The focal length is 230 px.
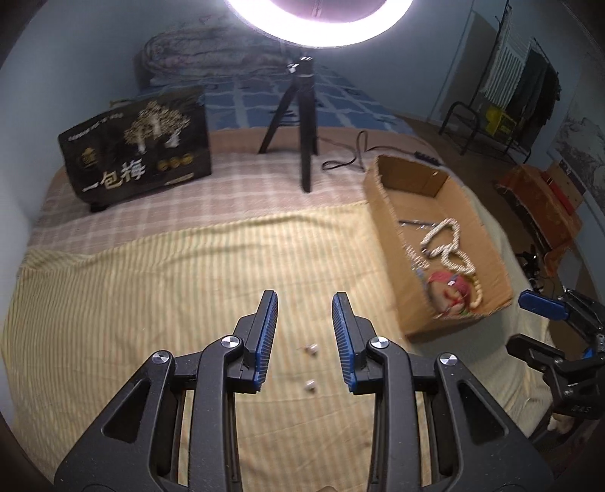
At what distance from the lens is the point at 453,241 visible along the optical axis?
0.317m

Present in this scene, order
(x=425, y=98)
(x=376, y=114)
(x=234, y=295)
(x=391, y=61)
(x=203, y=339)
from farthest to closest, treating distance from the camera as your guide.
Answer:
(x=425, y=98)
(x=391, y=61)
(x=376, y=114)
(x=234, y=295)
(x=203, y=339)

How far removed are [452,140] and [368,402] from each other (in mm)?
2127

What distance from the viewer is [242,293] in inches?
9.14

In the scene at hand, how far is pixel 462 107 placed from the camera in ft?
4.775

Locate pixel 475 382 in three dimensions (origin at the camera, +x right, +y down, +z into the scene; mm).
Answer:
(55, 46, 48)

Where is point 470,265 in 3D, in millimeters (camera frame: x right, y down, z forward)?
(256, 40, 287)

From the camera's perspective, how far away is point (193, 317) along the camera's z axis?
0.207 meters

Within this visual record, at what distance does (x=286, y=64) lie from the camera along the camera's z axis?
81.2cm

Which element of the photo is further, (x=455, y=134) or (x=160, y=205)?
(x=455, y=134)

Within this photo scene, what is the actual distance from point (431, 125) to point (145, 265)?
2.260 meters

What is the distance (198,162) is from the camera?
1.021 feet

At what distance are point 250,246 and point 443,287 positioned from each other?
0.830 feet

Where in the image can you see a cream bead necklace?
[450, 246]

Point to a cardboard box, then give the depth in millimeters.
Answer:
(382, 197), 272 millimeters

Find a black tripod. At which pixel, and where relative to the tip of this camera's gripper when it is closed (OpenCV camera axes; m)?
(306,115), offset (0.005, -0.209, 0.165)

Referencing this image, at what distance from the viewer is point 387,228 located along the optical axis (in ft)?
0.873

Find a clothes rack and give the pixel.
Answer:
(521,83)

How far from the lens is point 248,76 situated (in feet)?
2.566

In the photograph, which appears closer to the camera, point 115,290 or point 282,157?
point 115,290

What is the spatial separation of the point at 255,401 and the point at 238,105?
0.668 m

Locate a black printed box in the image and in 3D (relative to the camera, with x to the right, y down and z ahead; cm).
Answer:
(136, 151), at (-23.2, -12.1, 24.7)
